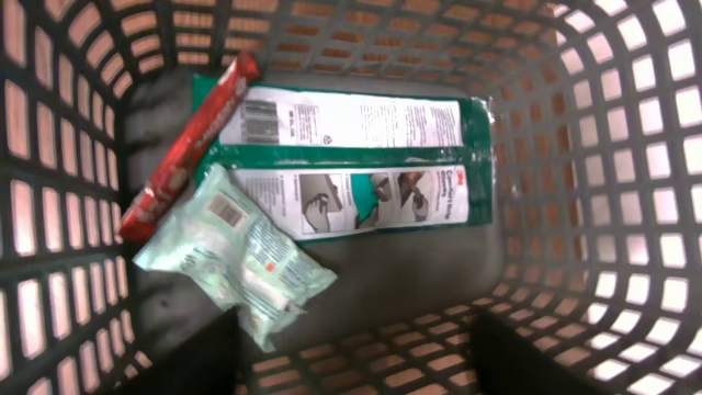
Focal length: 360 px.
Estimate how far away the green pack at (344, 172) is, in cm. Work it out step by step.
Real span ≈ 13.2 cm
Edges: (340, 236), (350, 93)
Apparent span = sqrt((350 - 340)^2 + (236 - 93)^2) = 143 px
Distance = focal length * real span / apparent span = 360 * 13.2 / 143 = 33.2 cm
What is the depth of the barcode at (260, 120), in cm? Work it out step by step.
Real span ≈ 3.5 cm
Edges: (260, 101), (260, 143)
Apparent span = 143 - 101 = 42 px
Distance = focal length * real span / apparent span = 360 * 3.5 / 42 = 30.0 cm
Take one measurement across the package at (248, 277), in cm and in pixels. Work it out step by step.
Real span ≈ 12.7 cm
Edges: (174, 211), (294, 318)
Apparent span = sqrt((294 - 174)^2 + (318 - 211)^2) = 161 px
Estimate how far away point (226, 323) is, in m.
0.090
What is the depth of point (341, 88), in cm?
32.7
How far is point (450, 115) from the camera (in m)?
0.375
